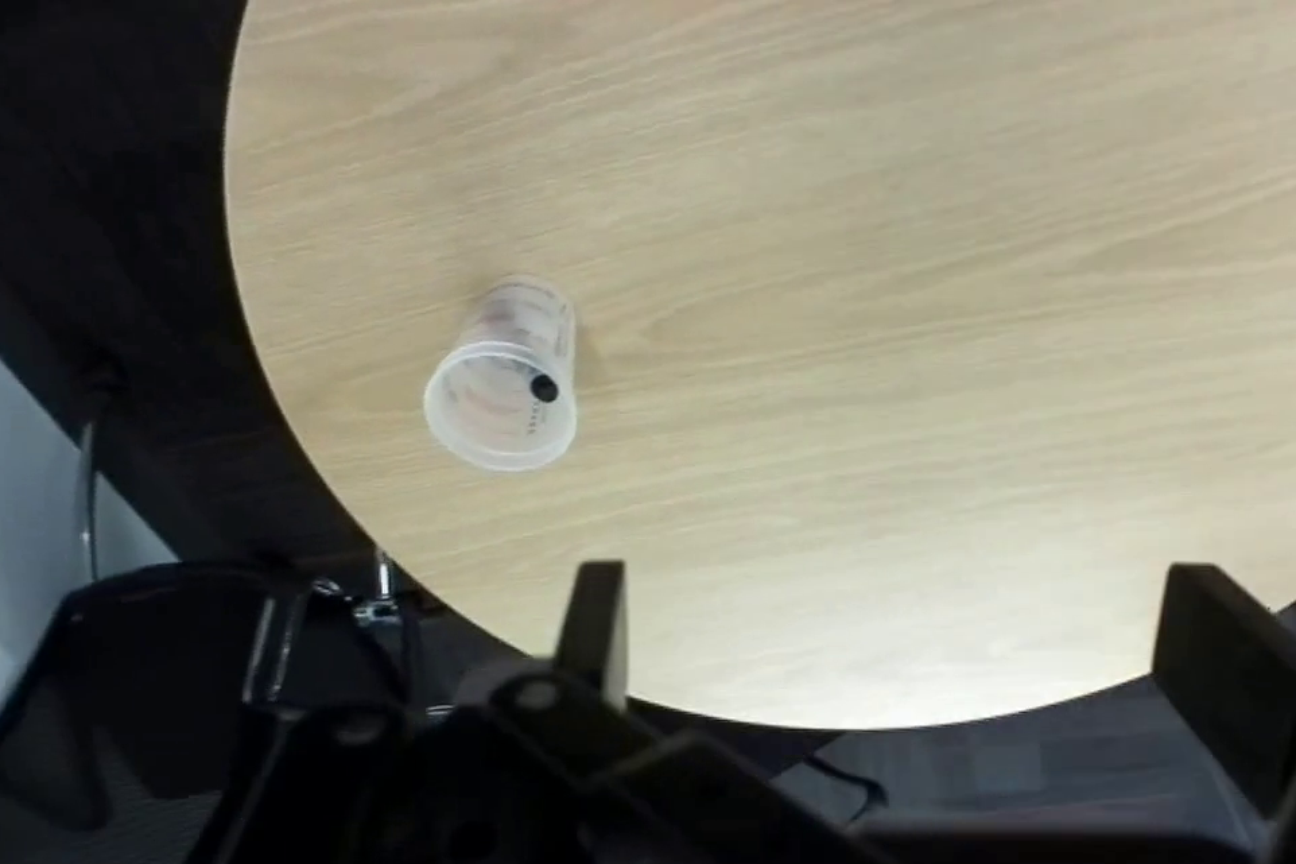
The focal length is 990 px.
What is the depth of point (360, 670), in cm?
132.9
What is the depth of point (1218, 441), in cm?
75.3
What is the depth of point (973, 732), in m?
2.207
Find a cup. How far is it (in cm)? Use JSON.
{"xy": [480, 425], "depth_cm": 63.7}
